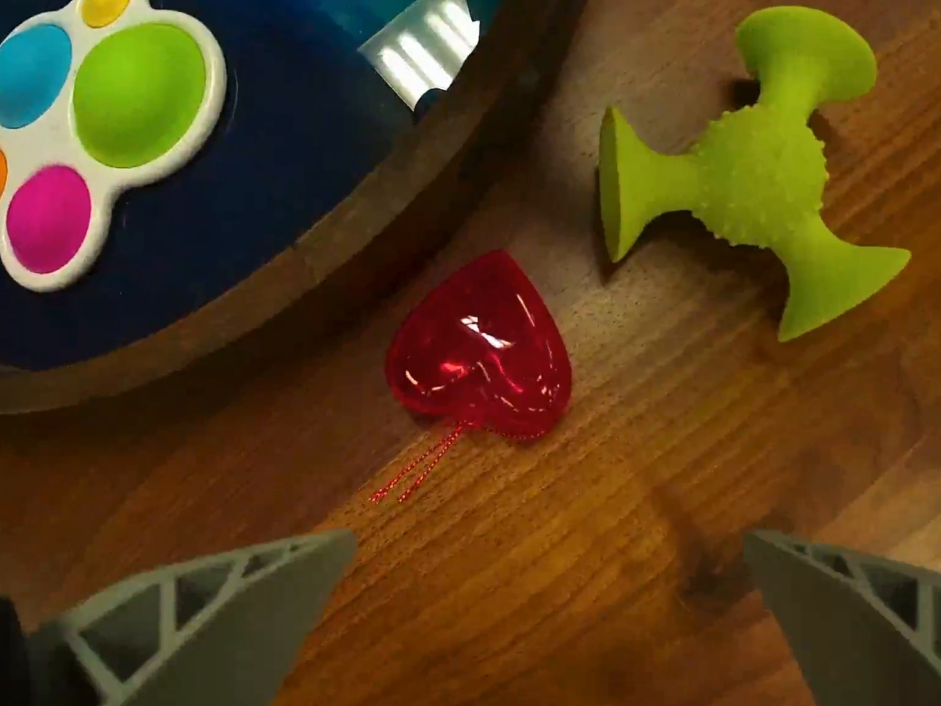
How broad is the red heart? 5.5 cm
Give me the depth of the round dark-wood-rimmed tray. 17.3 cm
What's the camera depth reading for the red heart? 19.9 cm
